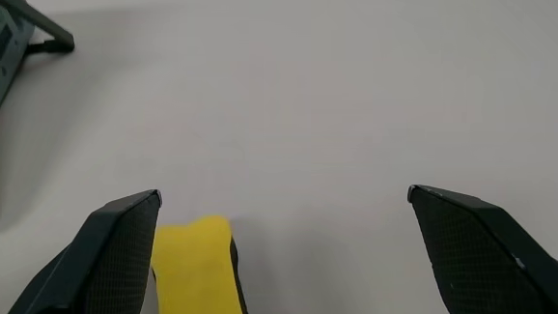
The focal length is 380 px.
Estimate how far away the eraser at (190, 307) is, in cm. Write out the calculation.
Actual size ≈ 3.2 cm
Endpoints: (159, 310), (244, 303)
Size in the image = √((244 - 159)² + (310 - 303)²) = 85 px
Depth = focal length × actual size / size in the image = 380 × 3.2 / 85 = 14.3 cm
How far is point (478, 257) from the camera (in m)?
0.073
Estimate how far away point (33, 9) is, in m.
0.224
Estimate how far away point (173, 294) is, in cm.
14.2
